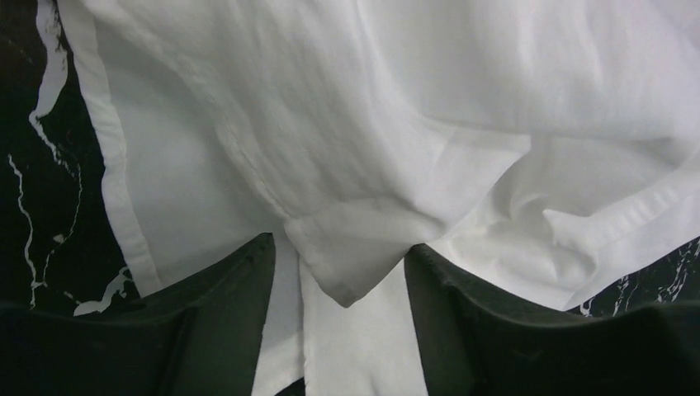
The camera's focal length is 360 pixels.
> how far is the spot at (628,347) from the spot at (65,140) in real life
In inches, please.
around 6.2 inches
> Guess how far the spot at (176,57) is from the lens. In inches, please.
around 4.7 inches
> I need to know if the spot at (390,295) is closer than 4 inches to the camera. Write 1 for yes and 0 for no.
0
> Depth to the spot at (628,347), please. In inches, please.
around 1.5 inches
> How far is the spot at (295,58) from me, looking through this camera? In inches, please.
around 4.2 inches
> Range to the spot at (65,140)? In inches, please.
around 4.8 inches
